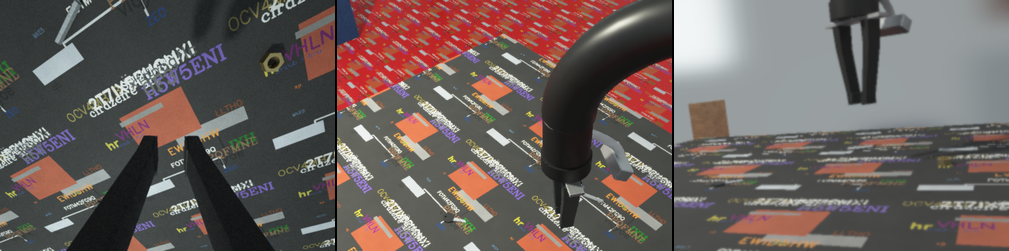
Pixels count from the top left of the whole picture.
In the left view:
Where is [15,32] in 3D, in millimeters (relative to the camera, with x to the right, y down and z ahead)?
(-167, -103, 186)

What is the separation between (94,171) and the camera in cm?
27.6

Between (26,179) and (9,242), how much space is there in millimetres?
223

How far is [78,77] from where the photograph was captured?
207 mm

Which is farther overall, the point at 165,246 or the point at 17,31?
the point at 165,246

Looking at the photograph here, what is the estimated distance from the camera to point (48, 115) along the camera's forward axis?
232mm

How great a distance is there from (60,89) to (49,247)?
0.390 m

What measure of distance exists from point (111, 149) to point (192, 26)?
195 mm

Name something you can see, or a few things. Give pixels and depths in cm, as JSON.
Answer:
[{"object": "nut", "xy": [275, 64], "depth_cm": 18.9}]

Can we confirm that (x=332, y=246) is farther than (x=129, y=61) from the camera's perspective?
Yes

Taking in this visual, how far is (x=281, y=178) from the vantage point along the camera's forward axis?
271 mm

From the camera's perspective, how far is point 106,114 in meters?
0.229

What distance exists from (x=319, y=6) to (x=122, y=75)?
216mm

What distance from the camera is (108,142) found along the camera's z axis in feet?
0.816

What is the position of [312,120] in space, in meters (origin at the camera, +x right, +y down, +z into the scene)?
(0.192, -0.007, 0.223)

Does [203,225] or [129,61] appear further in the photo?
[203,225]

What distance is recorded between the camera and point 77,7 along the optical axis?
0.169 meters

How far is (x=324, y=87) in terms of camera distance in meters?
0.203
